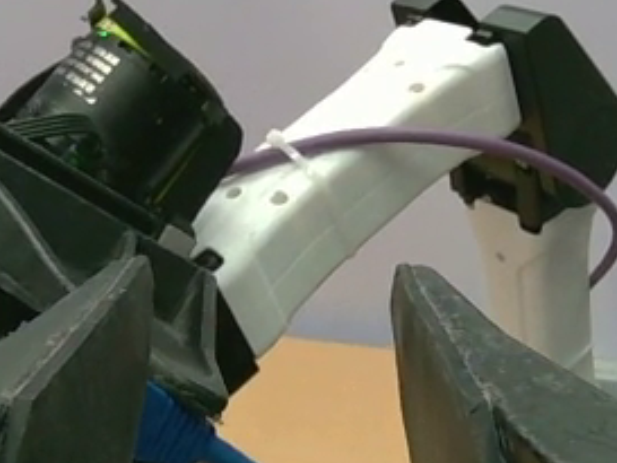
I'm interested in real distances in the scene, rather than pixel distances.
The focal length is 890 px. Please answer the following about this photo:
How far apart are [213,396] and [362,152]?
0.23 meters

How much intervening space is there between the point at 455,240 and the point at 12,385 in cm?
84.6

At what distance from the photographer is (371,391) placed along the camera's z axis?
88.8cm

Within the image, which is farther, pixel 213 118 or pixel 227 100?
pixel 227 100

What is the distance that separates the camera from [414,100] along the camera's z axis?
39.3cm

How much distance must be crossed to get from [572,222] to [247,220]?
21.0 cm

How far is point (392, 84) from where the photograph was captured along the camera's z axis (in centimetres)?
40.7

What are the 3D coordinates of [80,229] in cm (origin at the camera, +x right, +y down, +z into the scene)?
(-5.8, -0.1, 22.4)

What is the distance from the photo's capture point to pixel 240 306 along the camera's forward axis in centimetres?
35.5

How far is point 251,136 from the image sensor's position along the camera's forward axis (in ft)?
3.01

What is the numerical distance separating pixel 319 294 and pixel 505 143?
0.57 metres

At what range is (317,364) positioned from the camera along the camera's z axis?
927 mm

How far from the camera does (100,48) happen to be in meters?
0.30

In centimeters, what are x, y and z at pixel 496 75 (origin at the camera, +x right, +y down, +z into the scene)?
(8.7, -7.3, 40.8)

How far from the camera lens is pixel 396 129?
386mm

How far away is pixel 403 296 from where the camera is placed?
0.13 metres

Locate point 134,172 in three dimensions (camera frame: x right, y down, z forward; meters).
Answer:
(-0.060, -0.021, 0.305)

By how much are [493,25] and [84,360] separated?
1.120ft

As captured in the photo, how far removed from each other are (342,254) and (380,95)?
0.244ft

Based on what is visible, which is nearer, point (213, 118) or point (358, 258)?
point (213, 118)
